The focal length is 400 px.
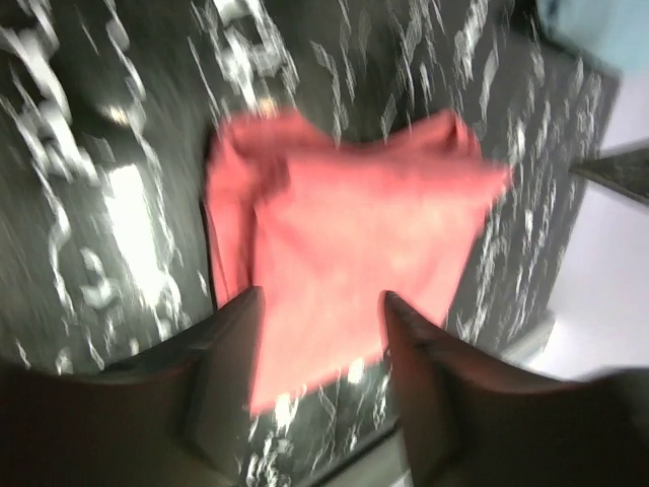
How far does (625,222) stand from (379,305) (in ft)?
1.837

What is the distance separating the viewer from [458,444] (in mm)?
62

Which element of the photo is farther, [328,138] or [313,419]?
[313,419]

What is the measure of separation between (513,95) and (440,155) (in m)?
0.158

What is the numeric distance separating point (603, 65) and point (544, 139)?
10.9cm

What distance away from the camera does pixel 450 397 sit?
65 millimetres

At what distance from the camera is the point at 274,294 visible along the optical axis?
0.857 ft

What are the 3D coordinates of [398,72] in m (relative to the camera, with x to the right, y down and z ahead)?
(0.055, -0.135, 0.303)

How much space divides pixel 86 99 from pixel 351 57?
0.168 m

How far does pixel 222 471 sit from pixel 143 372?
0.039 meters

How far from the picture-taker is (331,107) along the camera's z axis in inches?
10.92

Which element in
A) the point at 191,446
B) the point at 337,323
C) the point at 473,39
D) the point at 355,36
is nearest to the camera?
the point at 191,446

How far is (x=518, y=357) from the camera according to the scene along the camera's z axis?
75.9cm

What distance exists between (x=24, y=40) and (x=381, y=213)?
0.716 ft

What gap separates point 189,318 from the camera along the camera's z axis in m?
0.272

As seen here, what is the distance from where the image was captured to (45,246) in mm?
201

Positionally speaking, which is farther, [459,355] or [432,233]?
[432,233]

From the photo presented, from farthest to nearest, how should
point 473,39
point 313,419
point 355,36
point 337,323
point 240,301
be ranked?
1. point 313,419
2. point 473,39
3. point 337,323
4. point 355,36
5. point 240,301

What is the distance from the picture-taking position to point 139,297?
0.800 feet

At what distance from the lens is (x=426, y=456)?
79 mm

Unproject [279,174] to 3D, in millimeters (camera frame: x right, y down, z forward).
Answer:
(-26, -42, 225)

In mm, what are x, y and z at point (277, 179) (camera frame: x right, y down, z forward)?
(-28, -39, 227)

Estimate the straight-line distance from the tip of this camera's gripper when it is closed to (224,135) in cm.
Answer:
12.9

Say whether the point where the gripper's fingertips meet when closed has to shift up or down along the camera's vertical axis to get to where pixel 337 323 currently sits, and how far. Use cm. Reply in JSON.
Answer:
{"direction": "down", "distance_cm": 4.1}

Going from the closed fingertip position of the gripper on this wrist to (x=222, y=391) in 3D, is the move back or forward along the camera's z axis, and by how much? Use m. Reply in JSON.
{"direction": "back", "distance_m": 0.059}

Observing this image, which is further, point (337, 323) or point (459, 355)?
point (337, 323)

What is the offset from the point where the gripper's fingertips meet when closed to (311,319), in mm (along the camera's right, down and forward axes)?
(-8, 33, 140)
